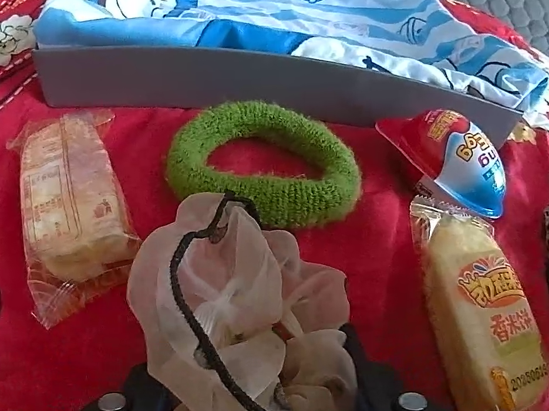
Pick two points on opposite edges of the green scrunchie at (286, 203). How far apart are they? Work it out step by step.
Actual size ≈ 8.3 cm
Opposite edges: (176, 135), (360, 193)
Apparent size = √((360 - 176)² + (193 - 135)²) = 193 px
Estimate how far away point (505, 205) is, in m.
0.177
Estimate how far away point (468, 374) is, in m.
0.101
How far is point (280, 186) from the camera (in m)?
0.138
